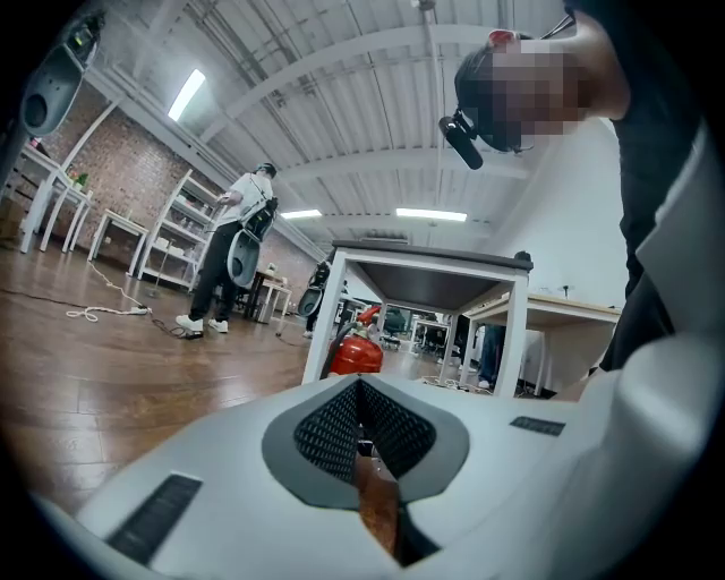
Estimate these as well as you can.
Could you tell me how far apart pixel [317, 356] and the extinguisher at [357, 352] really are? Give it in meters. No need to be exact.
About 0.4 m
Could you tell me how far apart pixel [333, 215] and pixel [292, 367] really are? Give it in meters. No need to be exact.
About 4.2 m
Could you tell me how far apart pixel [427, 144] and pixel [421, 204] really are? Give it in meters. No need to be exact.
About 1.4 m
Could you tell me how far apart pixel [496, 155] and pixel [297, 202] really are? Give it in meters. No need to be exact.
About 4.3 m
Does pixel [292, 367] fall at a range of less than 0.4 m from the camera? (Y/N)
N
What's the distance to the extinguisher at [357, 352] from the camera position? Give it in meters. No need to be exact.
About 0.3 m
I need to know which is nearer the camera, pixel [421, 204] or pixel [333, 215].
Pixel [421, 204]
